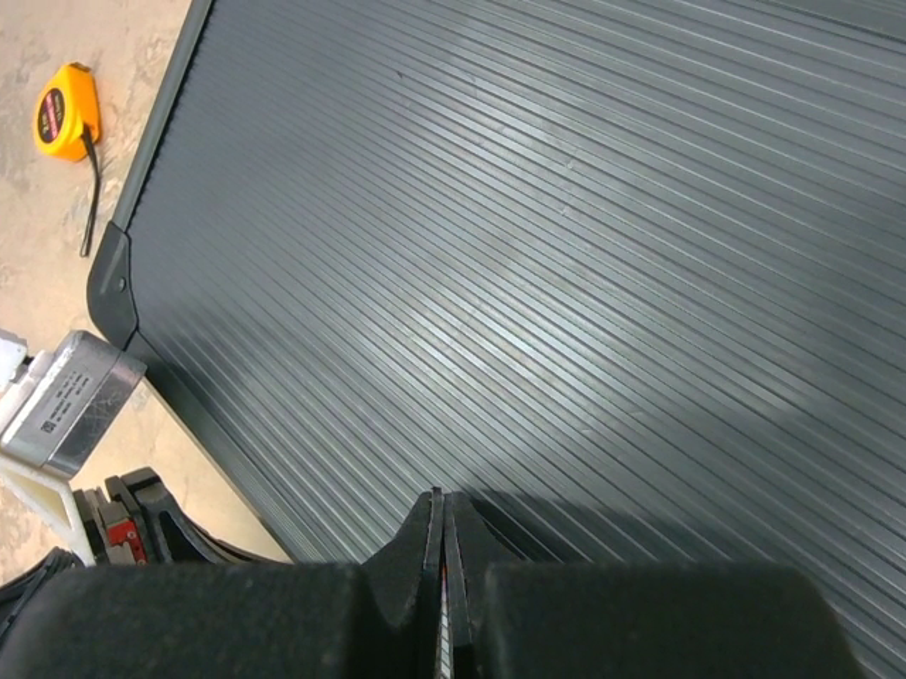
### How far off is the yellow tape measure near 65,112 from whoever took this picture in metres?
0.429

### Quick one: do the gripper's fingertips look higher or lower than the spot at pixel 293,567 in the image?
higher

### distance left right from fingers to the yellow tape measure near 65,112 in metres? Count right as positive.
-0.267

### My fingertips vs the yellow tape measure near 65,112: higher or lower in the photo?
lower

